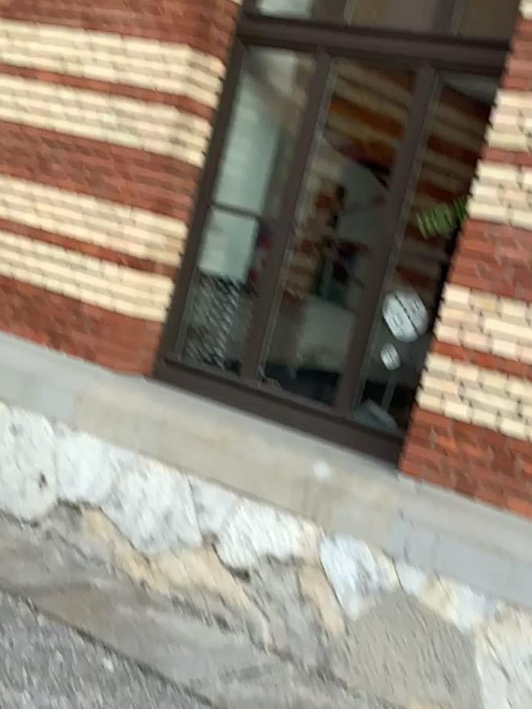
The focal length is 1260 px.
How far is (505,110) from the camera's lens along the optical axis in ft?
16.3

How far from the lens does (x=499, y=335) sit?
190 inches

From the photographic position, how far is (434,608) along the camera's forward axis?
4685mm

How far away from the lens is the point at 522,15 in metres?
4.96

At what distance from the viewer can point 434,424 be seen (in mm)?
4936
